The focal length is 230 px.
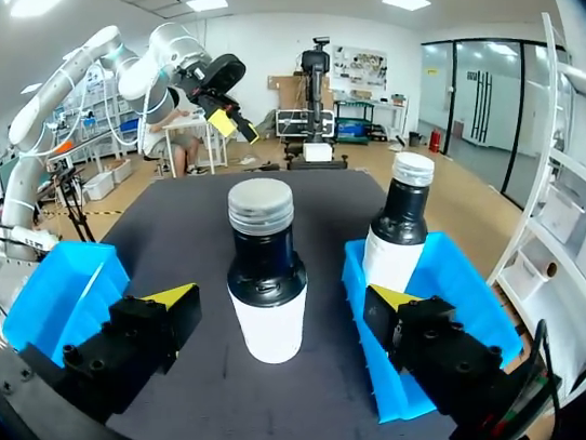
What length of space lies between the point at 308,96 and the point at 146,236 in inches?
89.89

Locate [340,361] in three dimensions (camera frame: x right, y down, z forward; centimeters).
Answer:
(5.3, 16.2, 22.1)

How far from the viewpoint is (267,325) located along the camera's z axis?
0.167 metres

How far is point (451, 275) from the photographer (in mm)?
268

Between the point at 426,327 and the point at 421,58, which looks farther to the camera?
the point at 421,58

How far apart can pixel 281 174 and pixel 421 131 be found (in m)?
4.656

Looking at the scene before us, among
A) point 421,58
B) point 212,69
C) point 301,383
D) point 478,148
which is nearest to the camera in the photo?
point 301,383

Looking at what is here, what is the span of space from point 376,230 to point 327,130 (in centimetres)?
350.1

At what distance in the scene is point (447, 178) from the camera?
99.25 inches

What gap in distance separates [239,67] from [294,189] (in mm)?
324

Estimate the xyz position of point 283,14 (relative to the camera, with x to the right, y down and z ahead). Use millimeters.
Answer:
(-157, -3605, 2803)

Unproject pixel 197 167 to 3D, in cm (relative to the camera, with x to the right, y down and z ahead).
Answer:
(-117.2, -63.9, 257.6)

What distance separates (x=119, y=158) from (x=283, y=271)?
385.8 cm

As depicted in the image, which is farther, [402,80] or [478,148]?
[402,80]

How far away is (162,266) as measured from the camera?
0.336 m

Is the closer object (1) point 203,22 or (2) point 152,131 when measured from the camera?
(2) point 152,131

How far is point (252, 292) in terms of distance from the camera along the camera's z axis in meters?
0.151

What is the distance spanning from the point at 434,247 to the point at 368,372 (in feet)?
0.691

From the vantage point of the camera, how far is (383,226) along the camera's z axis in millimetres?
210

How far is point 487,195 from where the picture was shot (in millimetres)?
2154

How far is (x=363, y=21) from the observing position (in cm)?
287.9

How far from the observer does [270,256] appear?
5.59 inches

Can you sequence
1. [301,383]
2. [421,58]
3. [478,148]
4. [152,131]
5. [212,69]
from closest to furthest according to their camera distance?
1. [301,383]
2. [212,69]
3. [152,131]
4. [478,148]
5. [421,58]
